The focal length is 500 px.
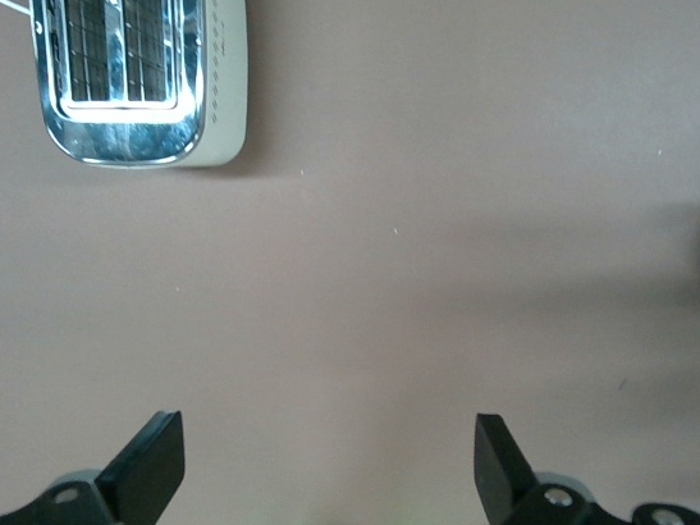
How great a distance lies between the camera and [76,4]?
0.457m

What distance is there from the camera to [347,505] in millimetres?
715

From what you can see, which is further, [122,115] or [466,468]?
[466,468]

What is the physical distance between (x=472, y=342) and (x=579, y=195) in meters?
0.233

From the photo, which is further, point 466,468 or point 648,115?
point 466,468

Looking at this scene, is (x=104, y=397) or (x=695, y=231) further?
(x=104, y=397)

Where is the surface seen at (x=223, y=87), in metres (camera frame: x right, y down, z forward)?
(-0.126, -0.174, 0.494)

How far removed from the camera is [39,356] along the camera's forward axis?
27.14 inches

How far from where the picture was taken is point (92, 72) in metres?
0.465

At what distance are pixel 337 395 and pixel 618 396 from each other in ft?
1.260

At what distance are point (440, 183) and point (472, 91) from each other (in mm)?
117

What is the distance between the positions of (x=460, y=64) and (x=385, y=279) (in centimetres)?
28.1

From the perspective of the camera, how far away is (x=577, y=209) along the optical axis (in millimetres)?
620

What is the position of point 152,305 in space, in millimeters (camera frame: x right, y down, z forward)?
(-264, 57, 668)

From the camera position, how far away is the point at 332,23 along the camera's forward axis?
589 mm

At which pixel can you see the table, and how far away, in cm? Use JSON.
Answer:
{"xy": [328, 453], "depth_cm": 70.1}

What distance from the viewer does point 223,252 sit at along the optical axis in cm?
65.0

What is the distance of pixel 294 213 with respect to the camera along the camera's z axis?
63.6 cm
